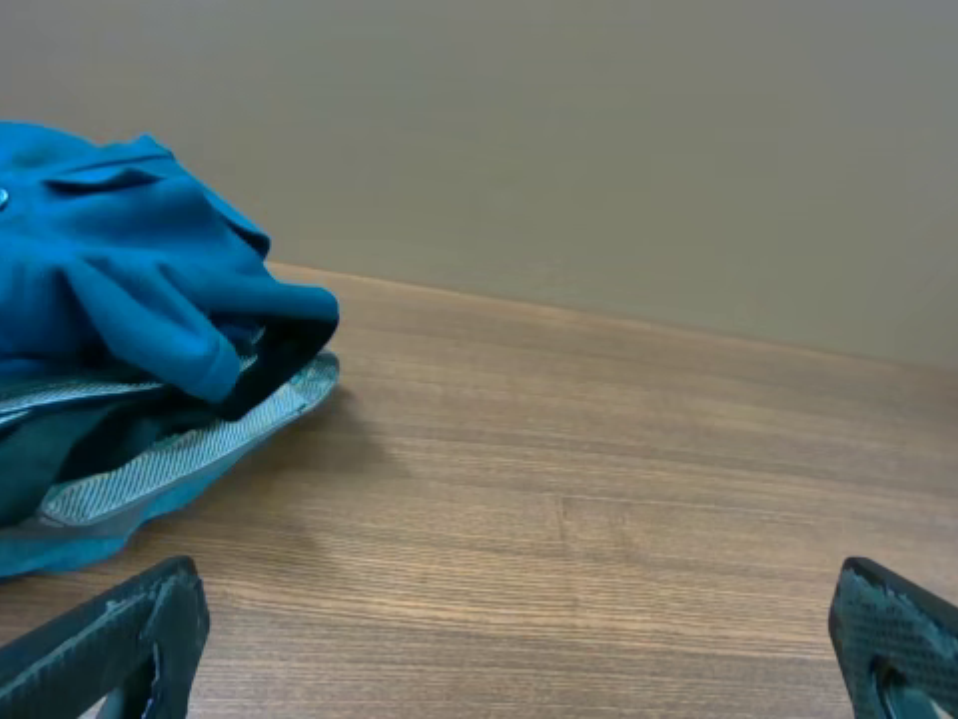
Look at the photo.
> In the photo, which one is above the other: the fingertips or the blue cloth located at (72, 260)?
The blue cloth located at (72, 260).
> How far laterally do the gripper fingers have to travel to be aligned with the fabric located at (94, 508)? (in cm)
Left by 16.4 cm.
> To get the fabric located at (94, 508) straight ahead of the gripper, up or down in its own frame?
Down.
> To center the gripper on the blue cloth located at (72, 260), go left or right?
Left.
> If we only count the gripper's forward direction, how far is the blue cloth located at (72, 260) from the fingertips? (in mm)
Roughly 157 mm.
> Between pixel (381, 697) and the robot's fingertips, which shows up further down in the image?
Pixel (381, 697).
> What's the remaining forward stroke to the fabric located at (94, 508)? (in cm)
Roughly 12.5 cm.
